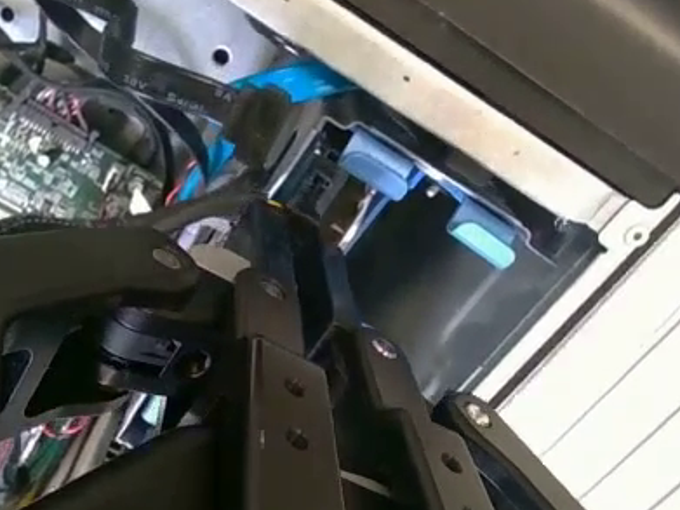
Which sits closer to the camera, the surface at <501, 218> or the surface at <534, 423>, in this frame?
the surface at <501, 218>
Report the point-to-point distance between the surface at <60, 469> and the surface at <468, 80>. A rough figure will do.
26cm
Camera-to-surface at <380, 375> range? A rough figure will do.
12cm
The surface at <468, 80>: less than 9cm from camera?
nope
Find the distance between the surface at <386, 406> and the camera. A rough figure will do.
11cm
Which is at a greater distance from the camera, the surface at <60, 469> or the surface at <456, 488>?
the surface at <60, 469>
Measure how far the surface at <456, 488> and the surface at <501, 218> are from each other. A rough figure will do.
9cm
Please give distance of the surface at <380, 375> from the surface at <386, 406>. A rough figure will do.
1cm
